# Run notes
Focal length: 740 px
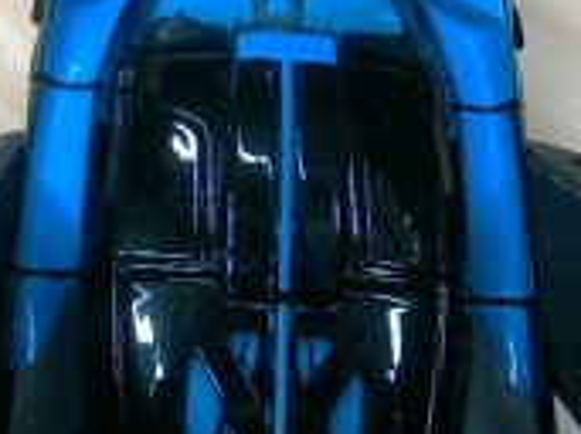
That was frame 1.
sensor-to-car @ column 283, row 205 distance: 2.9 inches
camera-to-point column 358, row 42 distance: 3.2 inches
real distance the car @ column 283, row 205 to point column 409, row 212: 0.5 inches
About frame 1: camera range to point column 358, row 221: 2.9 inches
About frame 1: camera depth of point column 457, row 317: 3.0 inches
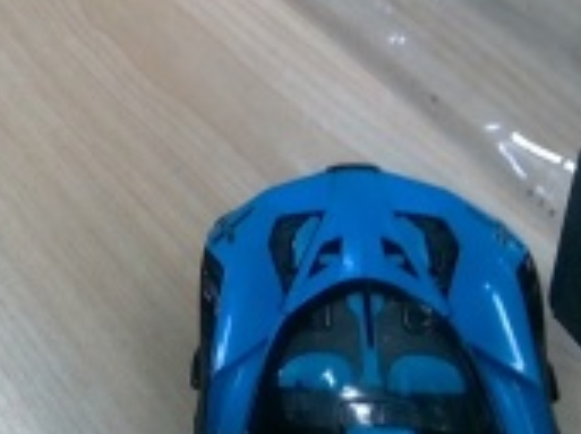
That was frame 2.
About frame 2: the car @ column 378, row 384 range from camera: 5.7 inches
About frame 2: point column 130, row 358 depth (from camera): 6.7 inches
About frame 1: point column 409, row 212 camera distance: 3.0 inches
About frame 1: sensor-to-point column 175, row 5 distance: 3.2 inches
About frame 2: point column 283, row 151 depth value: 7.6 inches
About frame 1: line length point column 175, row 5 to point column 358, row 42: 0.8 inches
